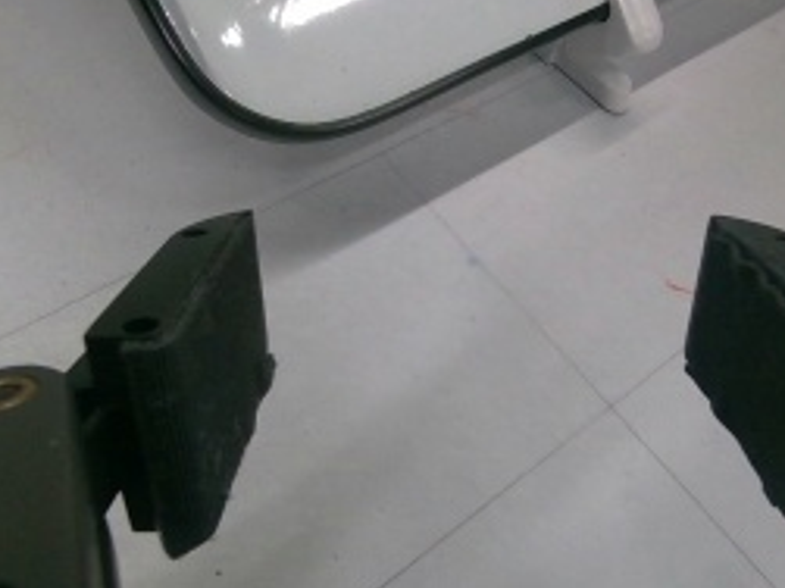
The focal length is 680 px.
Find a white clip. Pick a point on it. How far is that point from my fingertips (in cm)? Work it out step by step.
Where the fingertips would meet: pixel (467, 296), depth ≈ 10.8 cm
White clip: pixel (592, 51), depth ≈ 19.7 cm
Forward = object depth - fingertip depth = 19.7 - 10.8 = 8.9 cm
Right of the fingertips ≈ 4.0 cm
Down from the fingertips ≈ -7.5 cm
Straight-line distance = √(forward² + right² + down²) = √(8.9² + 4.0² + (-7.5)²) = 12.3 cm
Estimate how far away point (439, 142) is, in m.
0.194
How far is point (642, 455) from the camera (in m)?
0.153
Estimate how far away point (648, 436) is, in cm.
15.6
